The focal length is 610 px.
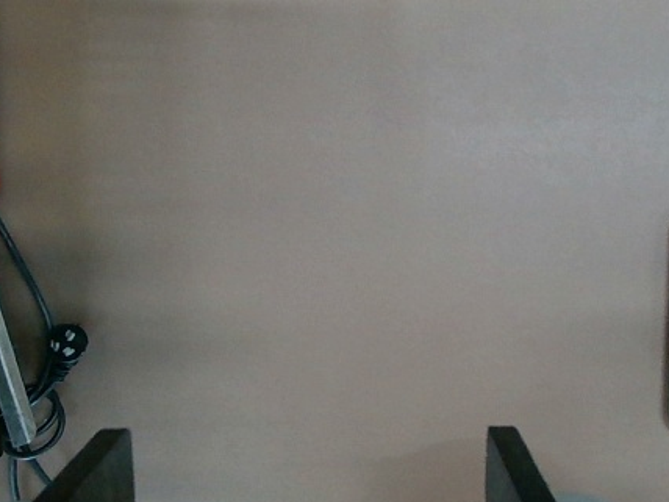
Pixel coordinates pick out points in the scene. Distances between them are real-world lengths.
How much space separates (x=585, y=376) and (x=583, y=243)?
0.143 m

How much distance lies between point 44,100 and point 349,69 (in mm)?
281

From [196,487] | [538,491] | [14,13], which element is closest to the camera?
[538,491]

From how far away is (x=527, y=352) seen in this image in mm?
622

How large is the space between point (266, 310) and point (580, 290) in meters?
0.322

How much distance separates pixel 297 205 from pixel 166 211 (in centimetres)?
12.4

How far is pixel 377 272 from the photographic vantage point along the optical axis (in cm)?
60.3

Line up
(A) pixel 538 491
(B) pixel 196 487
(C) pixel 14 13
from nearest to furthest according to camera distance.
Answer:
1. (A) pixel 538 491
2. (C) pixel 14 13
3. (B) pixel 196 487

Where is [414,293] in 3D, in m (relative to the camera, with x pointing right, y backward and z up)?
(0.081, -0.608, -0.042)

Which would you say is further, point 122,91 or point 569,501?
point 569,501

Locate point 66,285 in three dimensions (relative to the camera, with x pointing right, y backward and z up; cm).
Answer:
(-25.2, -59.5, -3.2)

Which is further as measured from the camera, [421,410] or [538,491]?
[421,410]

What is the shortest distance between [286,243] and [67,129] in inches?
8.91

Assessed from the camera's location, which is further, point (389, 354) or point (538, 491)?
point (389, 354)

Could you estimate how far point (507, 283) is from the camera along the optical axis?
0.610 meters

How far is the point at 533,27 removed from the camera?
569 mm

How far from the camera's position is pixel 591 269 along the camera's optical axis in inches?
24.07

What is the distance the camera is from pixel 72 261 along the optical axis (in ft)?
1.941

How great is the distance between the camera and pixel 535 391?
2.067 feet

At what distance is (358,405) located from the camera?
626 mm

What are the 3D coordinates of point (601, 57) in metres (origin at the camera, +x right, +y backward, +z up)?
(0.266, -0.577, 0.193)

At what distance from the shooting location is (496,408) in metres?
0.632

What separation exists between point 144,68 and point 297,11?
0.151 metres
